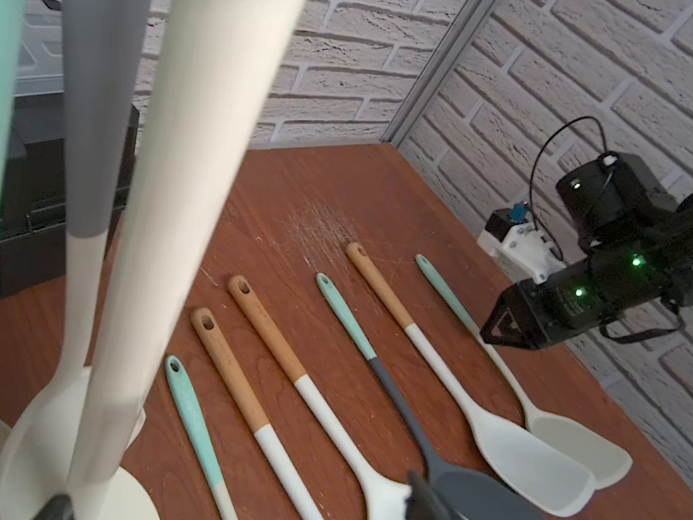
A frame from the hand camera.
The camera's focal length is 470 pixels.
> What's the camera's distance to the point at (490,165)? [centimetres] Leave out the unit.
83.3
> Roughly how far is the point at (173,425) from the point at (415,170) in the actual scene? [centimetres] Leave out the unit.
61.5
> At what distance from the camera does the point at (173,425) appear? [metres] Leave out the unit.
0.388
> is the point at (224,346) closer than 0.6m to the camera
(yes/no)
Yes
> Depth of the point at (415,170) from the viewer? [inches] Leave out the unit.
34.3
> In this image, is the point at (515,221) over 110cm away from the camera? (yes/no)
No
